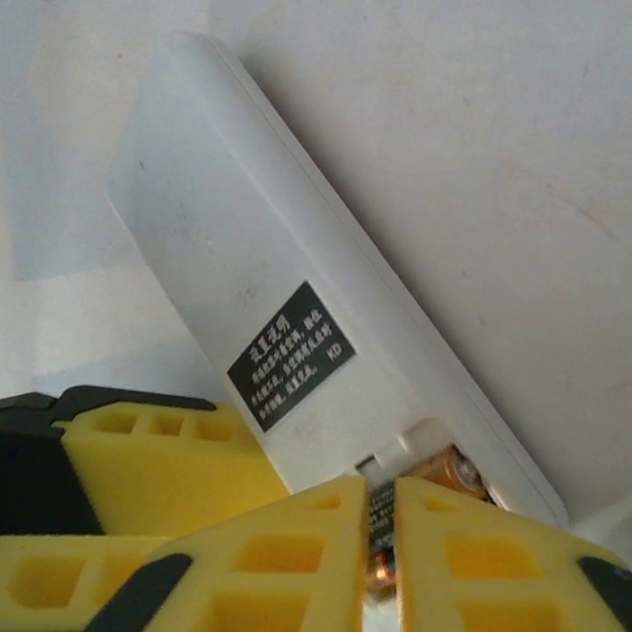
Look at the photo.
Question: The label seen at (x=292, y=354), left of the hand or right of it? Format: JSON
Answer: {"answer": "left"}

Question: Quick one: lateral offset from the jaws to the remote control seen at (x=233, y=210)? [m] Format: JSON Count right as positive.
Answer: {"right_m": -0.032}

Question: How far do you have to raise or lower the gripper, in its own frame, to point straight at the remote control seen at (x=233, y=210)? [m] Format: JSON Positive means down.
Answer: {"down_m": -0.043}

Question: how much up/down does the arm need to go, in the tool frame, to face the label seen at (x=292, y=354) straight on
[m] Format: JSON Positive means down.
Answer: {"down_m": -0.017}

